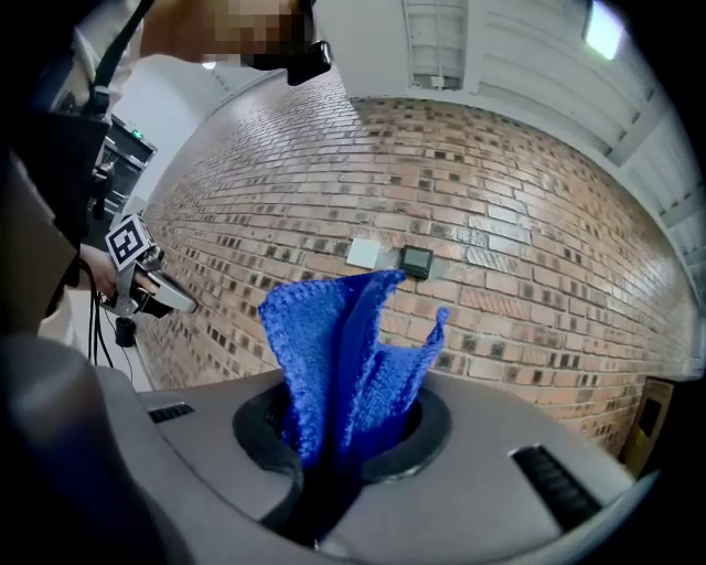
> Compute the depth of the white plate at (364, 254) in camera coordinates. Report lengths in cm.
51 centimeters
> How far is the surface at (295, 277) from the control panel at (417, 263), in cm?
40 centimeters
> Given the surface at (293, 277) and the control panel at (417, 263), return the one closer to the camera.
The control panel at (417, 263)
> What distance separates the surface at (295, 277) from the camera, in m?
0.56 meters
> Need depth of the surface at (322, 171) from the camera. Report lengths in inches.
25 inches
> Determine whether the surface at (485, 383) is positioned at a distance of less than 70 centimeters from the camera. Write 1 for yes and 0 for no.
1
